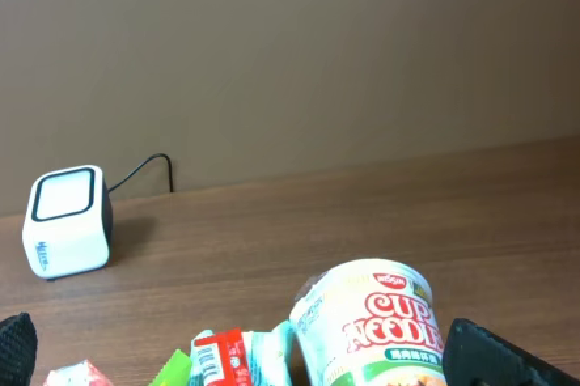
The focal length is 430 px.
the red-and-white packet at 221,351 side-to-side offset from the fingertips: 1.3 cm left
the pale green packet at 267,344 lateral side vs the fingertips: right
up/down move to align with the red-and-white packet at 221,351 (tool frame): 15.2 cm down
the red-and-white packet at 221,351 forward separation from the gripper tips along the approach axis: 14.1 cm
